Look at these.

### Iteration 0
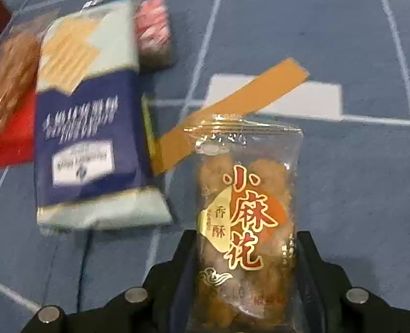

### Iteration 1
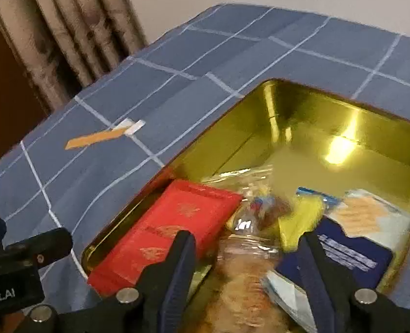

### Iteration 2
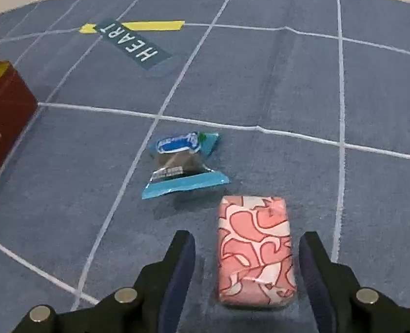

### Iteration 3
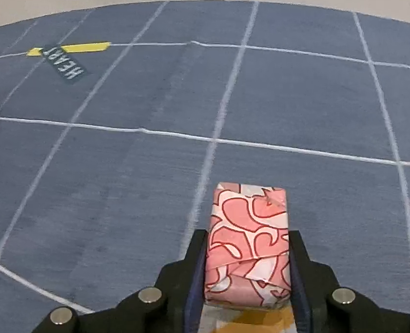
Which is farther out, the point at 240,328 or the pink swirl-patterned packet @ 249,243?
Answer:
point at 240,328
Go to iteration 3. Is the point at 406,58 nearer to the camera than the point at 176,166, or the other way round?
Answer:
point at 176,166
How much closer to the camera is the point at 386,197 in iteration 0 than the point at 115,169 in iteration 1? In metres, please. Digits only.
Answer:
0.180
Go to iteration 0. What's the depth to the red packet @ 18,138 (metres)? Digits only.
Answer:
0.166
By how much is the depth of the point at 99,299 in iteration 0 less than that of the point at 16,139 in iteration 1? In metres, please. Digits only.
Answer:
0.804
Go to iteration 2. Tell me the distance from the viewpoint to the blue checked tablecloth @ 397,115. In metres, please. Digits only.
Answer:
0.177
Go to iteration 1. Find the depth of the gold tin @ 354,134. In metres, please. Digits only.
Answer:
0.247
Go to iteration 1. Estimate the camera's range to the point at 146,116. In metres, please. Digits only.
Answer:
0.383
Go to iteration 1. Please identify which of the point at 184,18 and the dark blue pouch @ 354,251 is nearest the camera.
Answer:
dark blue pouch @ 354,251
